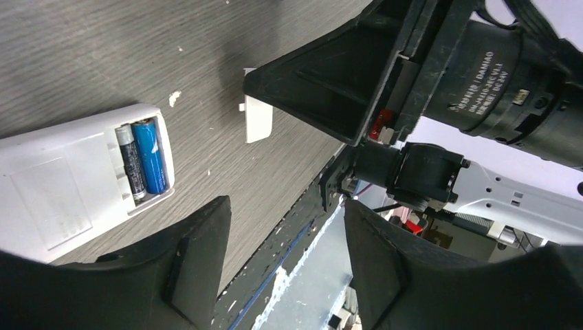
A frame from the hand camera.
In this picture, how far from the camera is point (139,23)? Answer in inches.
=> Around 6 in.
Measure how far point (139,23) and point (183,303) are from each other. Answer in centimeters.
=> It comes to 13 cm.
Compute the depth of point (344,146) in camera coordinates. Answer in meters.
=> Roughly 0.44 m.
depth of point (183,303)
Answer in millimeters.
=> Maybe 87 mm.
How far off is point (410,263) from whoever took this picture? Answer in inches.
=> That's 3 in.
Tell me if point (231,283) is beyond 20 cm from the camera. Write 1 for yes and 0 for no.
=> 1
